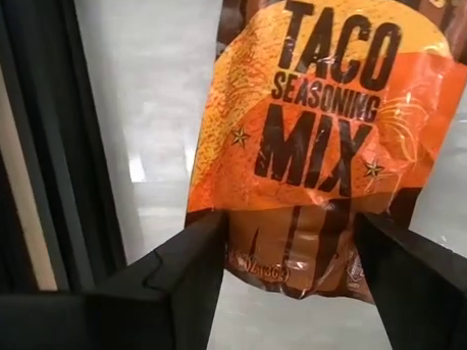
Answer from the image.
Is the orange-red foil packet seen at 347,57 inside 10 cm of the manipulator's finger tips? yes
